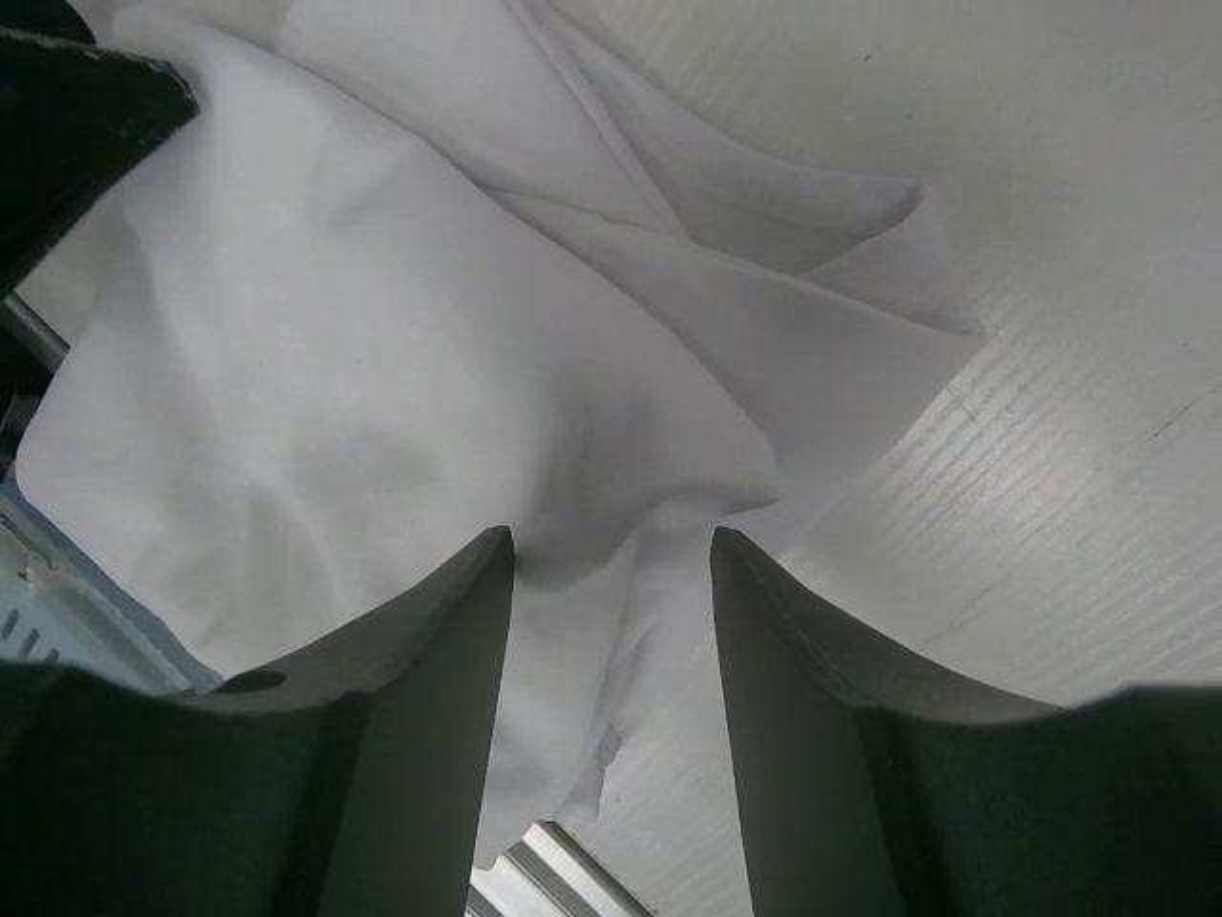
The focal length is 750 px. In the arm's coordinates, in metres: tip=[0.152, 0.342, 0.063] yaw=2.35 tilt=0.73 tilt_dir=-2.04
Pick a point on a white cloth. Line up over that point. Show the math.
White cloth: at (604, 329)
Going straight down, the gripper lands at: (644, 511)
Error right in the picture ≈ -0.010 m
Error up in the picture ≈ 0.042 m
Picture right, in the arm's axes = (cos(yaw), sin(yaw)) = (cos(2.35), sin(2.35)) = (-0.703, 0.711)
Picture up, in the arm's axes = (-sin(yaw), cos(yaw)) = (-0.711, -0.703)
Move = error right × picture right + error up × picture up = -0.010 × (-0.703, 0.711) + 0.042 × (-0.711, -0.703) = (-0.023, -0.037) m
Target = tip + move = (0.152, 0.342) + (-0.023, -0.037) = (0.129, 0.305) m
Distance to move = √((-0.023)² + (-0.037)²) = 0.044 m
Lined up before the move (within 0.02 m)? 0.044 ≥ 0.02, so no
